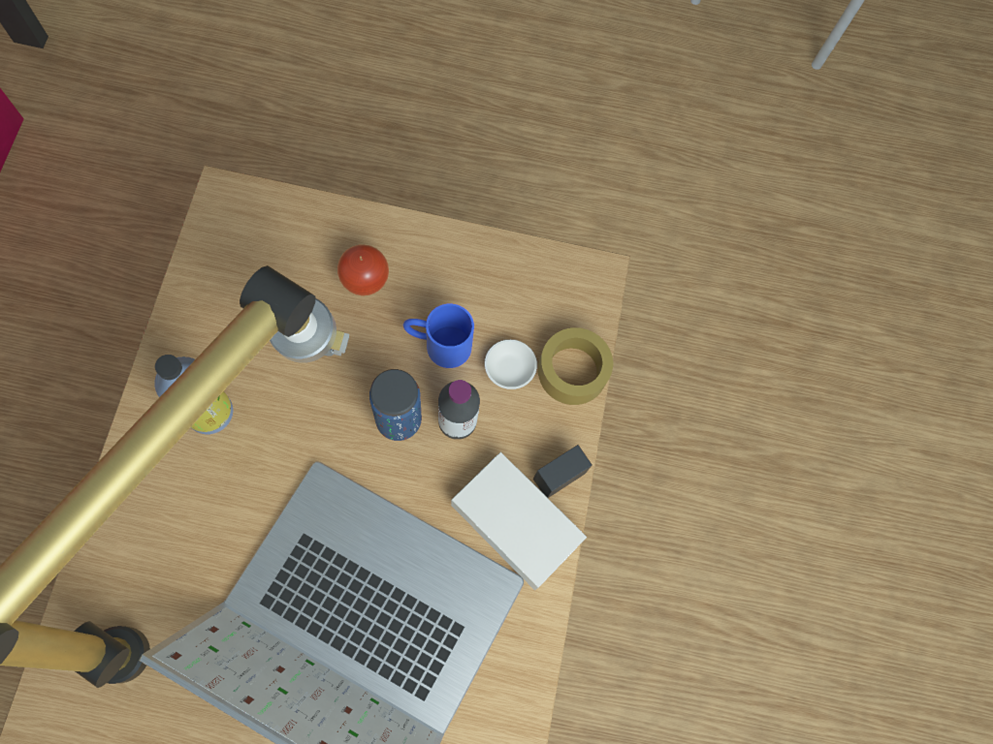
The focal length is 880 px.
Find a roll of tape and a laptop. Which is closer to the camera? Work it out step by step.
Roll of tape: at (583, 344), depth ~ 134.7 cm
Laptop: at (345, 624), depth ~ 121.0 cm
Comparison: 121.0 < 134.7
Closer to the camera: laptop
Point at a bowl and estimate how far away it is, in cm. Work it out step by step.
Pixel: (510, 364)
Edge pixels: (485, 364), (536, 364)
Size in the image = 536 - 485 = 51 px
Physical size ~ 7.9 cm
Distance = focal length * physical size / size in the image = 880 * 7.9 / 51 = 136.3 cm
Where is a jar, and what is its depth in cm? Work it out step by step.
Pixel: (396, 404)
Edge pixels: (372, 406), (420, 403)
Size in the image = sqrt((420 - 372)**2 + (406 - 403)**2) = 48 px
Physical size ~ 6.4 cm
Distance = focal length * physical size / size in the image = 880 * 6.4 / 48 = 117.3 cm
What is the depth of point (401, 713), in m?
1.17
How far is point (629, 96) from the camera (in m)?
2.34
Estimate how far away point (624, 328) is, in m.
2.13
